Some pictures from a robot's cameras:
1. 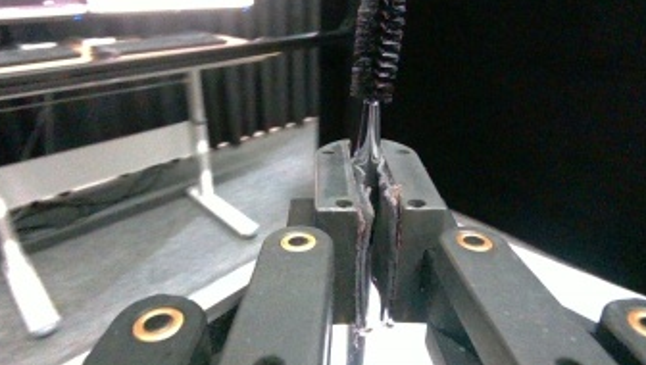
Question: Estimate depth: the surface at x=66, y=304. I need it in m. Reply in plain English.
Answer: Its depth is about 1.38 metres.

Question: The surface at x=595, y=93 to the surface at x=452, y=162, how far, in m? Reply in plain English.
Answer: My estimate is 0.48 metres.

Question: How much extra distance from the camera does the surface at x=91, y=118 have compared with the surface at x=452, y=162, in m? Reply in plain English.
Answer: Something like 0.37 metres.

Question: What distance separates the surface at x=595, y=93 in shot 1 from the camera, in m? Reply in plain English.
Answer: About 1.03 metres.

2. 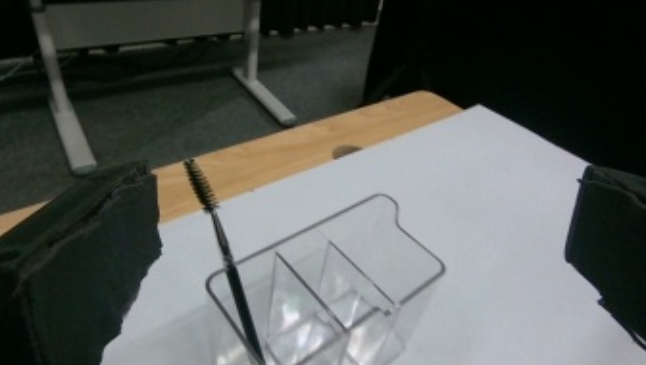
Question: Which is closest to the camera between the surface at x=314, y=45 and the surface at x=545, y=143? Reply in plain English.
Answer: It looks like the surface at x=545, y=143 is nearer.

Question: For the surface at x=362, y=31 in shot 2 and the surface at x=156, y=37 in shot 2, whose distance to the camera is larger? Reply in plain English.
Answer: Probably the surface at x=362, y=31 in shot 2.

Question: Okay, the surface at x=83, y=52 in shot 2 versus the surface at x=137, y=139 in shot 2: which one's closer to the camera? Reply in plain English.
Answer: The surface at x=137, y=139 in shot 2 is the nearer one.

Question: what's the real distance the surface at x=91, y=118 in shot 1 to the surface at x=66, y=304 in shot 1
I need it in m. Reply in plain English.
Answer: Estimated: 0.80 metres.

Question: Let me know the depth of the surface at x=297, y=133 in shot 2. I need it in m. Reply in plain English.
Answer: Maybe 0.53 metres.

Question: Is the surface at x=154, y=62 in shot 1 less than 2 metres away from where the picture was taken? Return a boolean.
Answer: True

